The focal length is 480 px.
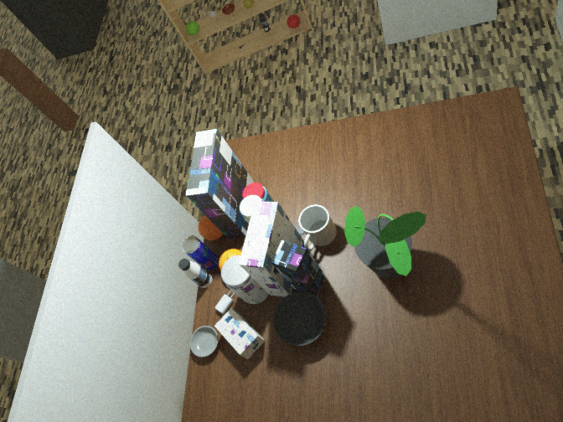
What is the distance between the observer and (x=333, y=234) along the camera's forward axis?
130.2 cm

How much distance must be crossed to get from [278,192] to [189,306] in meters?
0.822

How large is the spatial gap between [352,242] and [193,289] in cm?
113.3

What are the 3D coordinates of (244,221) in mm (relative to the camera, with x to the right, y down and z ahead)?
(-108, 30, 1394)

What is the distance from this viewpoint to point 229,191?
131.8cm

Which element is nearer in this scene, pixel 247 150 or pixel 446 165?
pixel 446 165

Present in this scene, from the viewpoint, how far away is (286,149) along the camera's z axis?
151.6 cm

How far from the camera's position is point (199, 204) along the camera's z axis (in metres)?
1.242

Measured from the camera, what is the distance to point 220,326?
1.244 metres

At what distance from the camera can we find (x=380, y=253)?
3.716 feet

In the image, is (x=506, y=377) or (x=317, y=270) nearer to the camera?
(x=506, y=377)

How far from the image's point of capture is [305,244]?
1.259 metres

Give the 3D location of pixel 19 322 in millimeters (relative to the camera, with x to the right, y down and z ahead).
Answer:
(-1298, 555, 2325)

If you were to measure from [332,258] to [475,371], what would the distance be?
422 mm

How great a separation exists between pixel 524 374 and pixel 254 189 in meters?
0.772

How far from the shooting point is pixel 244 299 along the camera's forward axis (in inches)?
50.07

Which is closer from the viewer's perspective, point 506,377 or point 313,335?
point 506,377
